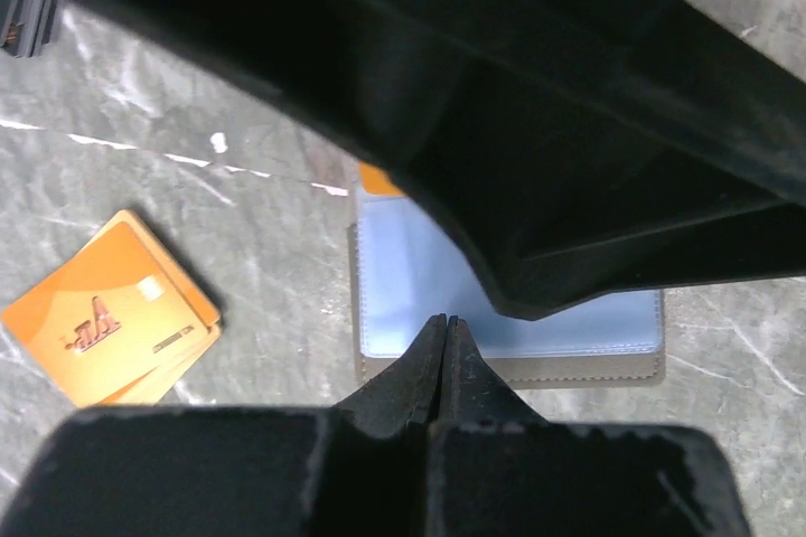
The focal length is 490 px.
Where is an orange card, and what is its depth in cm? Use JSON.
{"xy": [103, 321], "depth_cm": 19.9}
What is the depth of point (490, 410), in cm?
7.9
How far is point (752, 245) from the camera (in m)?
0.071
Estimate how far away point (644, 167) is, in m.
0.066
